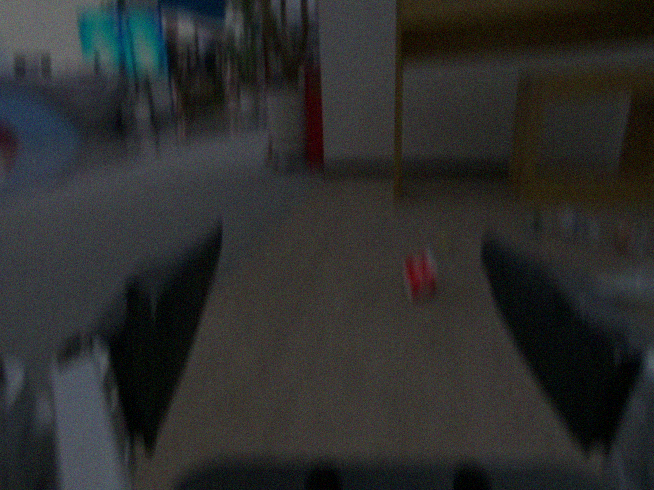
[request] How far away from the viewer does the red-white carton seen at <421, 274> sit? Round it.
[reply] 104 cm
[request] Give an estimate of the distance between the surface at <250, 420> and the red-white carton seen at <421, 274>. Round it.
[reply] 62 cm
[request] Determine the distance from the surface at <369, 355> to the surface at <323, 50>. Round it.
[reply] 187 cm
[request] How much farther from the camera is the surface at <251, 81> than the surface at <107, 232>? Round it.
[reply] 487 cm
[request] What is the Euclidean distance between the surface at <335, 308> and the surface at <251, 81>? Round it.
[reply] 637 cm
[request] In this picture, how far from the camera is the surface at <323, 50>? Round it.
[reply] 224 cm
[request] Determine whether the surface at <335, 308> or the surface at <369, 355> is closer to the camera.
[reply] the surface at <369, 355>
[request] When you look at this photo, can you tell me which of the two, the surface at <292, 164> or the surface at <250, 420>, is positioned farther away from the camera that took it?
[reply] the surface at <292, 164>
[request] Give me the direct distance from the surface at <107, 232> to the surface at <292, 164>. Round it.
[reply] 139 cm
